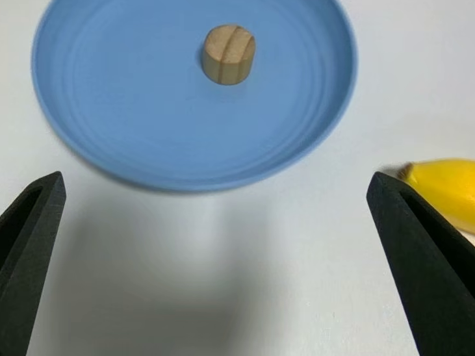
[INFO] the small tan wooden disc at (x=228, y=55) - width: 0.03 m
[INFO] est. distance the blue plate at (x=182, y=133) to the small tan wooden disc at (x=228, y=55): 0.06 m
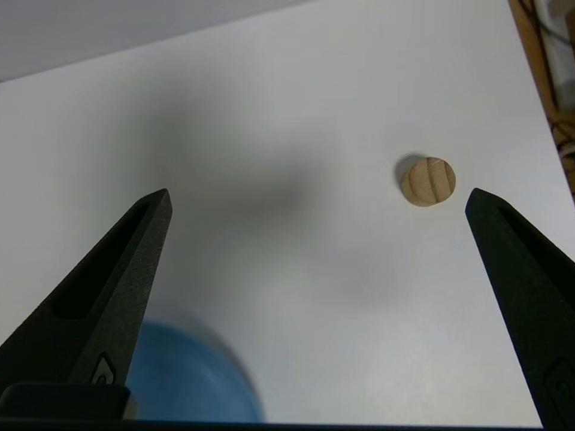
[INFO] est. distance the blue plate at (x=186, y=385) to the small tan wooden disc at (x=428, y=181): 0.22 m
